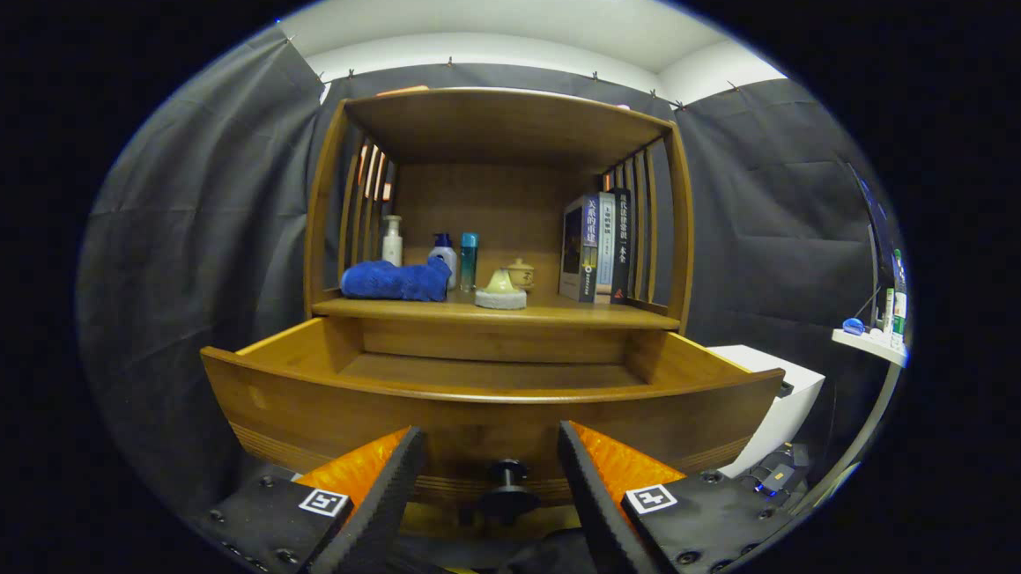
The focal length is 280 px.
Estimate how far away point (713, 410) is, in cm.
15.1
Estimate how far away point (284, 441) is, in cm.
15.2
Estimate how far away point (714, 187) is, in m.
0.97
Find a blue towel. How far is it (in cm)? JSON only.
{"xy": [396, 281], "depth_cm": 41.4}
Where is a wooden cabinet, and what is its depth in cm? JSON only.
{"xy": [493, 252], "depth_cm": 69.3}
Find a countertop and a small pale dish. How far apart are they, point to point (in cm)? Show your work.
Countertop: at (599, 315), depth ≈ 38.8 cm
Small pale dish: at (500, 293), depth ≈ 40.5 cm
Difference across the image ≈ 14.6 cm
Depth difference = 40.5 - 38.8 = 1.7 cm
Total distance = √(difference across the image² + depth difference²) = √(14.6² + 1.7²) = 14.7 cm
